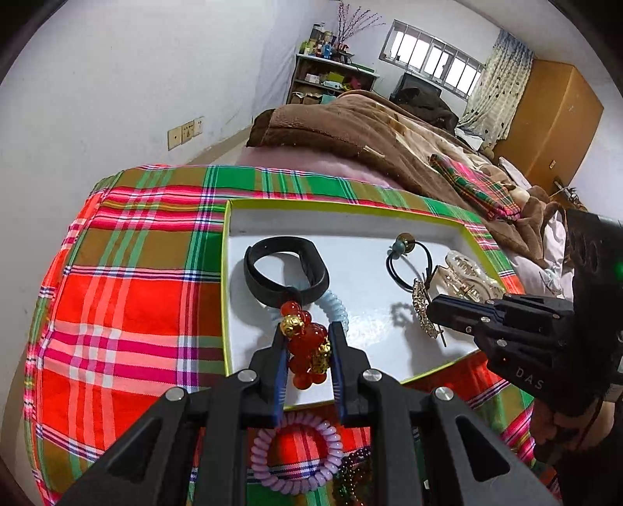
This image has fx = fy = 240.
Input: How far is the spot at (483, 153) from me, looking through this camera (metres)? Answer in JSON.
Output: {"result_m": 1.699}
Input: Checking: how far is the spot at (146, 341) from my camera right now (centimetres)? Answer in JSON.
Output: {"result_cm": 12.1}
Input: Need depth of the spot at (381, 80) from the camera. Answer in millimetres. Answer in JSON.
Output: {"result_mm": 1744}
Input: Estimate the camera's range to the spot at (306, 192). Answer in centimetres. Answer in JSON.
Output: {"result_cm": 26.3}
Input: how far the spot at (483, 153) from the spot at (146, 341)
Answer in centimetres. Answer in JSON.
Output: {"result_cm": 270.7}
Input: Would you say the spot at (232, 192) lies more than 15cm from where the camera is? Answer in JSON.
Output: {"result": true}
